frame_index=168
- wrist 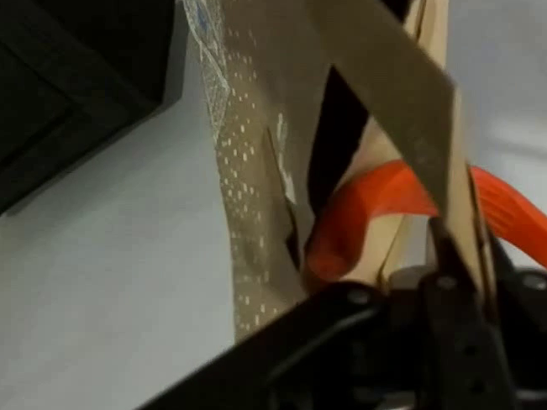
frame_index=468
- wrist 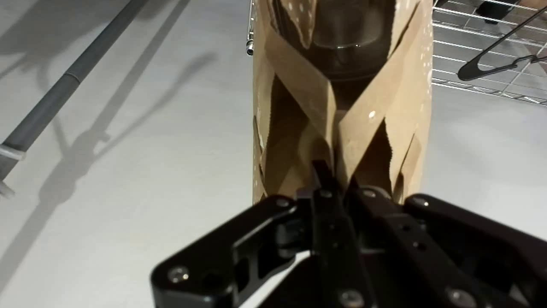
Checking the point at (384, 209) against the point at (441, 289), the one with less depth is the point at (441, 289).
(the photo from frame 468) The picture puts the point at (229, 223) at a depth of 10.9 centimeters.
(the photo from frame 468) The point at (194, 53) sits 87.8 centimeters from the camera.
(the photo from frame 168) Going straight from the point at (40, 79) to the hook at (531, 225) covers 96.0 centimeters.
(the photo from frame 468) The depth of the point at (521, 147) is 75.0 centimeters.
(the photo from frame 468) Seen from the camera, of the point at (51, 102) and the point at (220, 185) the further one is the point at (220, 185).
